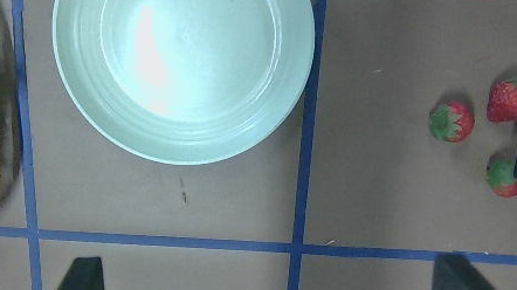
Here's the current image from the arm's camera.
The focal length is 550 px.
If you covered the right half of this photo with your hand, would most of the strawberry near (514, 97) still be visible? Answer: no
If this photo were flipped vertically, which side would the strawberry near (514, 97) be on, right or left? Answer: right
